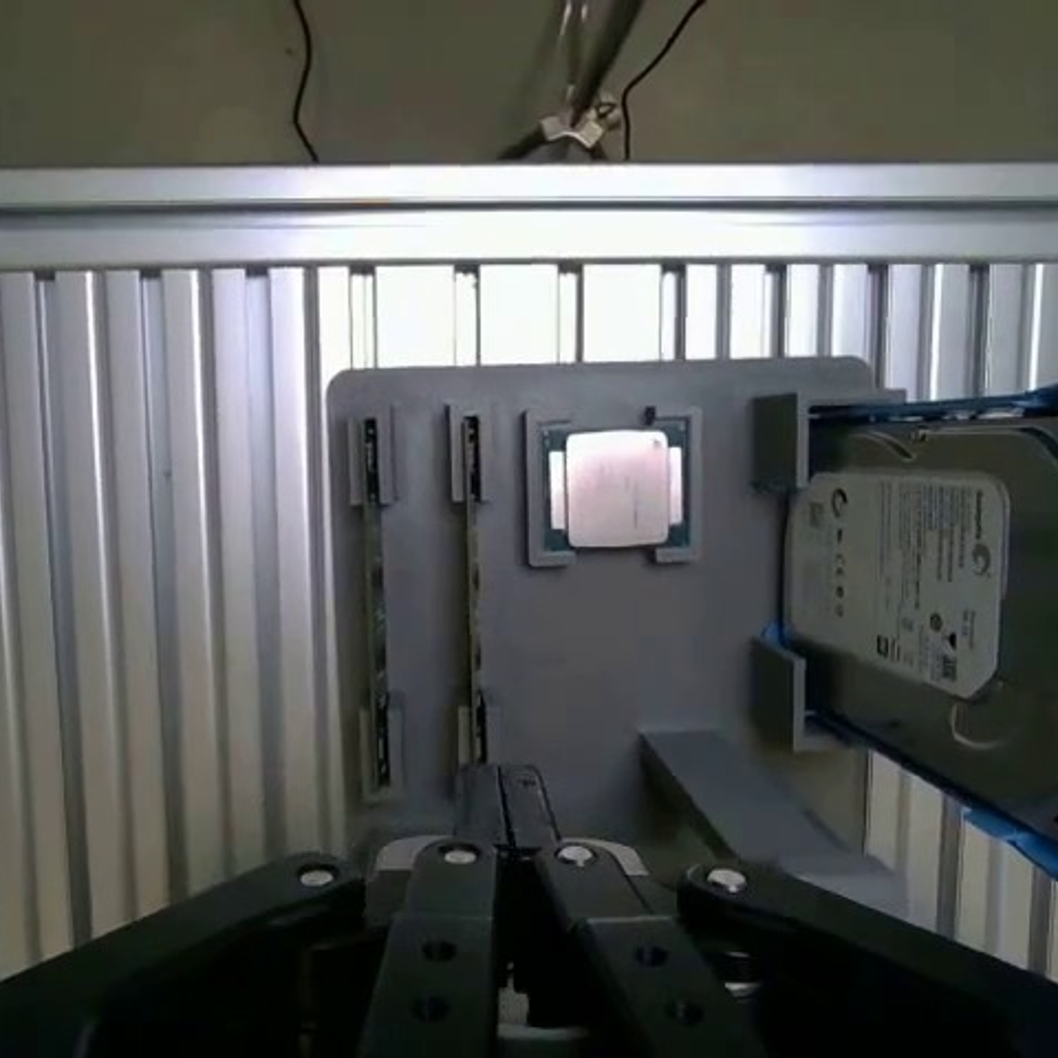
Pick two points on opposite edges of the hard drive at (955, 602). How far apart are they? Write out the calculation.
Physical span: about 10.1 cm
Endpoints: (952, 419), (959, 795)
Span in the image = sqrt((959 - 952)^2 + (795 - 419)^2) = 376 px
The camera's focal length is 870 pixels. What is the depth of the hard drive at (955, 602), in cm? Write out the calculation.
Depth = focal length * physical span / span in the image = 870 * 10.1 / 376 = 23.4 cm
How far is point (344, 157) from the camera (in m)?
1.13
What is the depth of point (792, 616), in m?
0.32
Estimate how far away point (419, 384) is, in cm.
32.4
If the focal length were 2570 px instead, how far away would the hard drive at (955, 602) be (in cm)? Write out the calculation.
Depth = focal length * physical span / span in the image = 2570 * 10.1 / 376 = 69.0 cm
